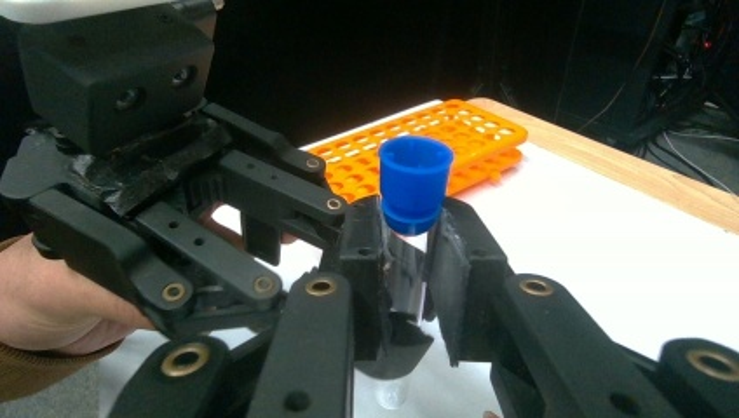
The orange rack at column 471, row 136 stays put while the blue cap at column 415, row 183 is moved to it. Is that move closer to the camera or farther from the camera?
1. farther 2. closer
1
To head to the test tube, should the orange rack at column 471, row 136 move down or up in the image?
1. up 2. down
2
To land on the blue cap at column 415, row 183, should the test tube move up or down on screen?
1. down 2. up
2
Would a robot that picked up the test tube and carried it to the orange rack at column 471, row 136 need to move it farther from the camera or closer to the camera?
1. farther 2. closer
1
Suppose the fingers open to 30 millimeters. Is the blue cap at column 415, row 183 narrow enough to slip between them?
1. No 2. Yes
2
